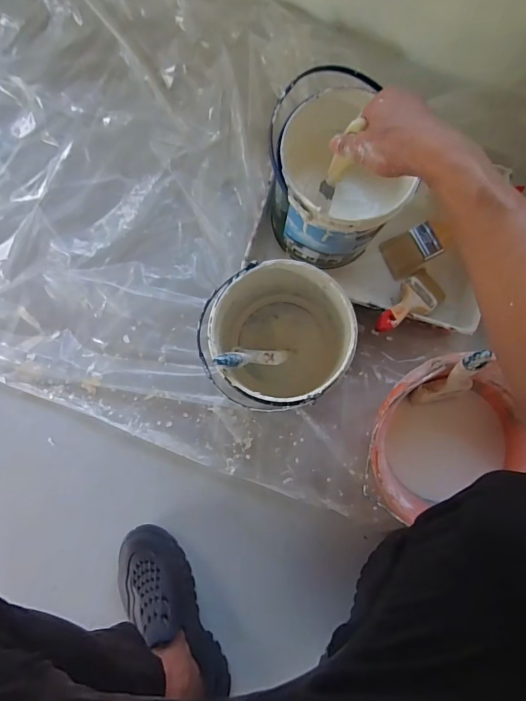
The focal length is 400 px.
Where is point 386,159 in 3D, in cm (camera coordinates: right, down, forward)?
(11.4, -17.7, 36.9)

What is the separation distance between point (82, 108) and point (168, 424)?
59.8 cm

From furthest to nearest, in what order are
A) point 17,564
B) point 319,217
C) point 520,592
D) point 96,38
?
point 96,38, point 17,564, point 319,217, point 520,592

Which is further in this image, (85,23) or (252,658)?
(85,23)

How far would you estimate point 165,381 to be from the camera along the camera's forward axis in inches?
26.28

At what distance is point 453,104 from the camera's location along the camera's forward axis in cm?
65.8

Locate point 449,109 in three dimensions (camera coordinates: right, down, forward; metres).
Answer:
(0.309, -0.399, 0.660)

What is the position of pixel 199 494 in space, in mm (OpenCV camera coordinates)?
(-105, 239, 663)

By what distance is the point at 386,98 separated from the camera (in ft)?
1.22

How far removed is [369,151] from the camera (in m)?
0.38

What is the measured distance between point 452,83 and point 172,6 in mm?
526

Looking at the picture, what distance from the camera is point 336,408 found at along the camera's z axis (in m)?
0.65

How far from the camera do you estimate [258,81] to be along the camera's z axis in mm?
711

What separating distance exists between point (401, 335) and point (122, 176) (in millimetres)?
572

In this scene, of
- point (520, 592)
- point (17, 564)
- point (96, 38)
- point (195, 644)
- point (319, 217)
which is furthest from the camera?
point (96, 38)

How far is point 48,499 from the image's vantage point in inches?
27.62

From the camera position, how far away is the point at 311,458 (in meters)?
0.65

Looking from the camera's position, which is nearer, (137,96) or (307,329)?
(307,329)

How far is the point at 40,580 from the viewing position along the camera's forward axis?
2.197 feet

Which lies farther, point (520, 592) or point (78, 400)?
point (78, 400)

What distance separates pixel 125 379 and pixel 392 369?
446 mm

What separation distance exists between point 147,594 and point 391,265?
636 millimetres

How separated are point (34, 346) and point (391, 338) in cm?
61.0
